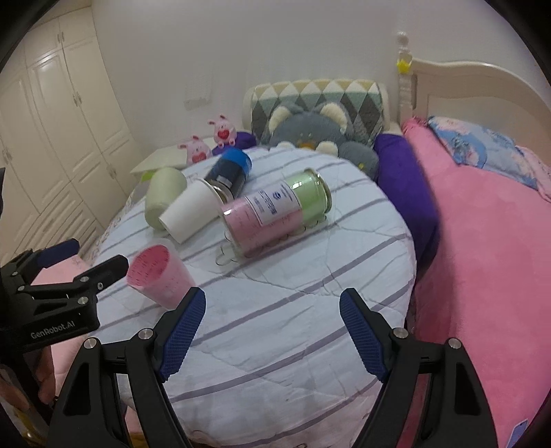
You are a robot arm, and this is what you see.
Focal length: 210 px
I want to know how far the spot at x=328, y=392 is from the camera. Measure in cm.
14.2
is the spot at x=378, y=323 further away than 20 centimeters from cam
Nope
distance from camera to the spot at x=399, y=287? Measure in cm.
19.6
Give the 3D distance separating the spot at x=399, y=287 and the spot at x=378, y=323. Measure in cm.
14.9
From the camera, how far is the spot at x=348, y=172? Measure in cm.
35.4
